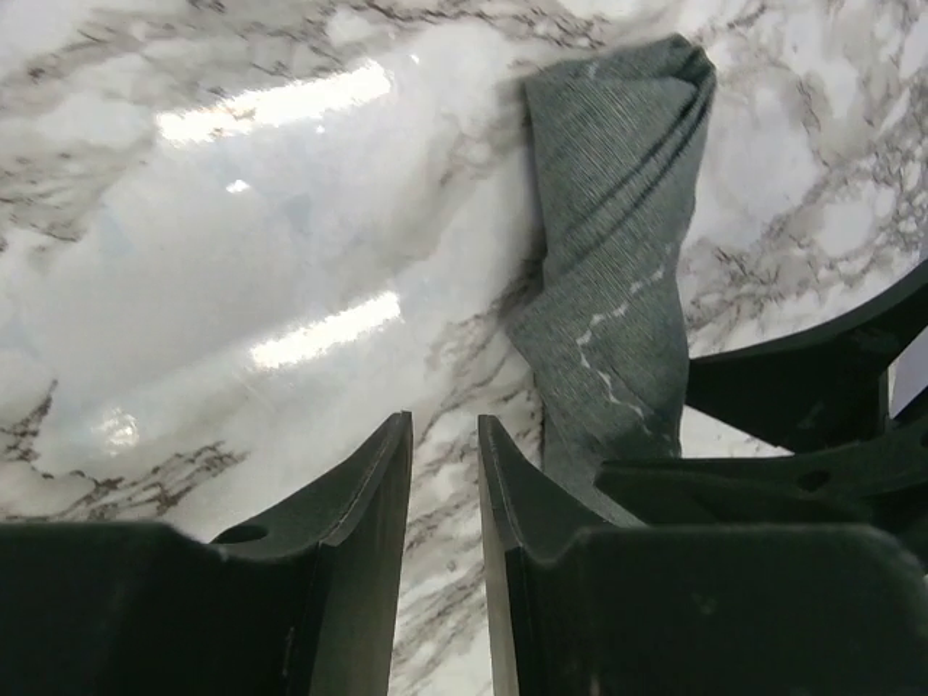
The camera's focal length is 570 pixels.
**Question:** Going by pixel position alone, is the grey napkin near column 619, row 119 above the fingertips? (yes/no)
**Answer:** Yes.

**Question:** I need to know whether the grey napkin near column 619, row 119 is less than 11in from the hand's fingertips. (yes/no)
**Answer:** Yes.

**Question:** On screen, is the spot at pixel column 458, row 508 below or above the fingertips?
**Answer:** Below.

